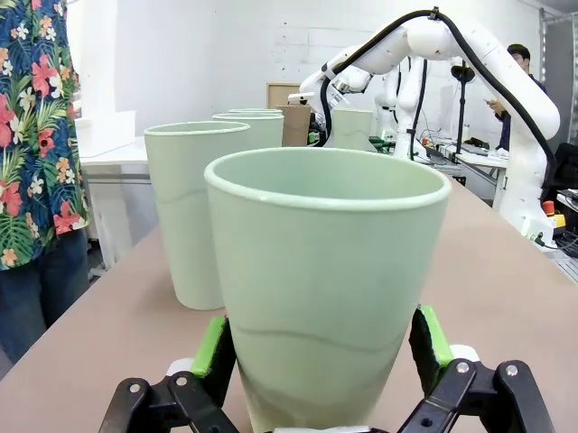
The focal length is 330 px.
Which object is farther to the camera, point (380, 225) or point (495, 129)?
point (495, 129)

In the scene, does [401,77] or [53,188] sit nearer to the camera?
[53,188]

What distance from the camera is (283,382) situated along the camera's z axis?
0.09 meters

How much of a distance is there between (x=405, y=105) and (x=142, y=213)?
5.917 feet

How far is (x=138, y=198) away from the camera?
1.97 m

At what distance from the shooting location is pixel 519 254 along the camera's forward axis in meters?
0.40

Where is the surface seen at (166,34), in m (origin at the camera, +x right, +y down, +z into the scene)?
(-0.913, -1.369, 1.982)

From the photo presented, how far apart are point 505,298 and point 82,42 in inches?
87.52

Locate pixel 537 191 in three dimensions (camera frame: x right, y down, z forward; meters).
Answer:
(0.627, -0.080, 0.668)

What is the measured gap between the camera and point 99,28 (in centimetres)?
143.1

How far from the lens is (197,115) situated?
274.6cm

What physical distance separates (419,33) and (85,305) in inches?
33.42

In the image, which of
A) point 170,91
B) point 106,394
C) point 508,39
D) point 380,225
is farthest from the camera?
point 508,39

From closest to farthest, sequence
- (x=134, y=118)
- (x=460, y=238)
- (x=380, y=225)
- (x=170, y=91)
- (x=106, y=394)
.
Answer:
(x=380, y=225)
(x=106, y=394)
(x=460, y=238)
(x=134, y=118)
(x=170, y=91)

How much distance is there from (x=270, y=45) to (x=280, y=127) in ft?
10.54

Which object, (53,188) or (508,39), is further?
(508,39)

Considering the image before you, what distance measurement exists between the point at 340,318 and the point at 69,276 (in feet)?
2.39

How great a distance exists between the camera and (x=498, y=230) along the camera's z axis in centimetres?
48.6

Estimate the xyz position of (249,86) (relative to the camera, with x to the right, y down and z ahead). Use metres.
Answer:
(-0.447, -1.439, 3.218)

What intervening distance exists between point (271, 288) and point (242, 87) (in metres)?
3.49

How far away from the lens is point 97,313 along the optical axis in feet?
0.88

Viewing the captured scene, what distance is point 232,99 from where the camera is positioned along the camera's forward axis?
3248 mm

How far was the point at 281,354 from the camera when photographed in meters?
0.09
